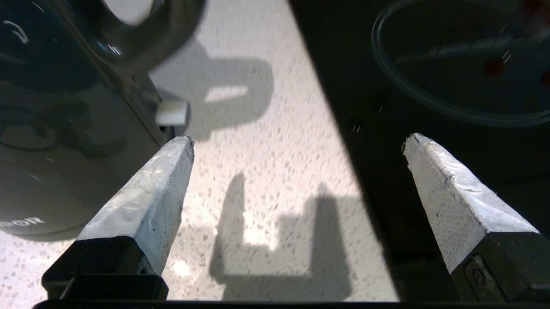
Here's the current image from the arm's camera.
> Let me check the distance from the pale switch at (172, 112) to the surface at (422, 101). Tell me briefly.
208mm or so.
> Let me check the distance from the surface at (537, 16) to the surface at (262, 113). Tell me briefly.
329mm or so.
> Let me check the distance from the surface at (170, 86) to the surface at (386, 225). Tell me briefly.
219mm or so.
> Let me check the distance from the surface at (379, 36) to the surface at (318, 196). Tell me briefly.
193mm or so.
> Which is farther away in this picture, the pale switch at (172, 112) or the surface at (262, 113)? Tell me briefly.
The surface at (262, 113) lies farther out.
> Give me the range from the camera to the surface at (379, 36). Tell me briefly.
The camera is 289mm from the surface at (379, 36).
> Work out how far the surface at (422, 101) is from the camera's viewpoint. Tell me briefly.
It's 244mm away.
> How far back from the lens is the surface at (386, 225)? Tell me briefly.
Maybe 189mm.
